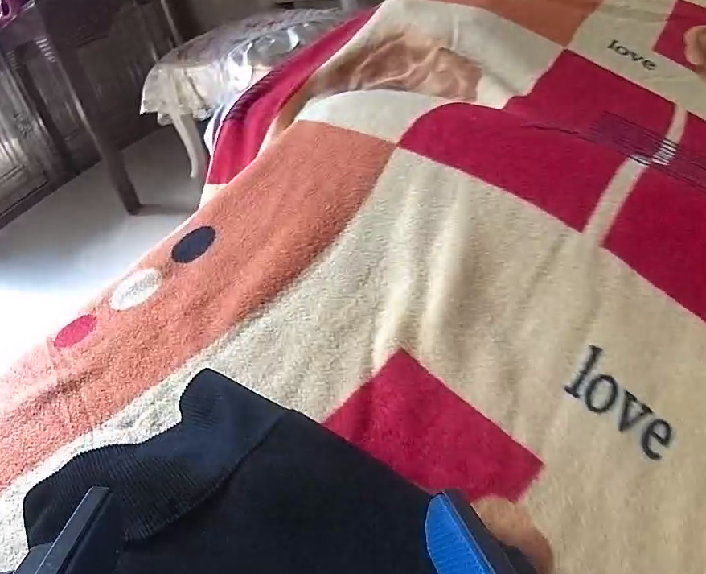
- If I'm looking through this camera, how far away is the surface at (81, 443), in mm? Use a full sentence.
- The surface at (81, 443) is at a depth of 217 millimeters.
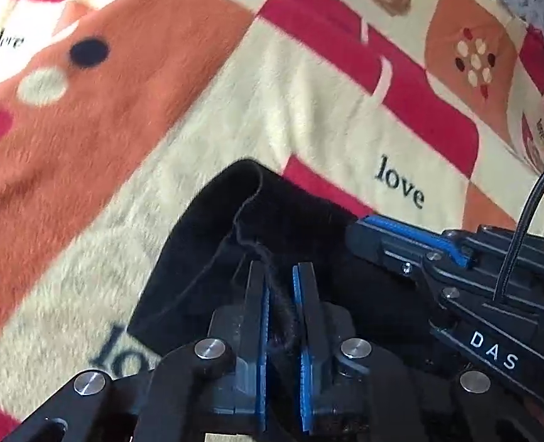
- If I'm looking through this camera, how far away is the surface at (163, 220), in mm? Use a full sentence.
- The surface at (163, 220) is at a depth of 204 millimeters.
